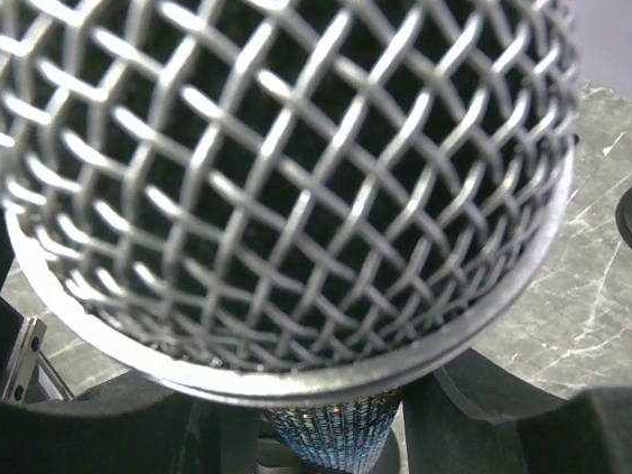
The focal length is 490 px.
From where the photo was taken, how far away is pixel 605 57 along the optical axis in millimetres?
580

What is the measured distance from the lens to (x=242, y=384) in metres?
0.063

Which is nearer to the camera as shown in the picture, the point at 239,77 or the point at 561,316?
the point at 239,77

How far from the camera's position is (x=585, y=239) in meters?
0.512

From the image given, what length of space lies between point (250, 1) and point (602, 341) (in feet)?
1.712

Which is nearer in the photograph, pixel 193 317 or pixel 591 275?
pixel 193 317

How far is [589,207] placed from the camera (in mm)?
529

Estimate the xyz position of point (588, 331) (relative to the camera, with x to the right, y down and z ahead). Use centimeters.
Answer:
(27.4, 9.5, 46.6)

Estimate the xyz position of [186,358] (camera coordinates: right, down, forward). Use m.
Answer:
(-0.016, 0.015, 0.063)

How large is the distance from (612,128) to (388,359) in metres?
0.640

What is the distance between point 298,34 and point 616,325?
0.528 m

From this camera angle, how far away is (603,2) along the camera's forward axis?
0.539 metres

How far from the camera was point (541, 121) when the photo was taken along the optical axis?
0.054 m

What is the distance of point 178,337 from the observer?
0.060m

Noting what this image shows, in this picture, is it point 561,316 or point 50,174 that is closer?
point 50,174

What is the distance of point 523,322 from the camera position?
0.483 meters

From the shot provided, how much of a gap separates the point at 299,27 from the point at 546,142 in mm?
32

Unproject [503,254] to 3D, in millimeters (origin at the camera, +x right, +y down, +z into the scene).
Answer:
(24, 2, 61)

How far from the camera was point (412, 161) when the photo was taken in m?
0.050

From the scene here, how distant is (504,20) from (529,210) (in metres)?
0.023

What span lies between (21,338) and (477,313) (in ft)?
0.668
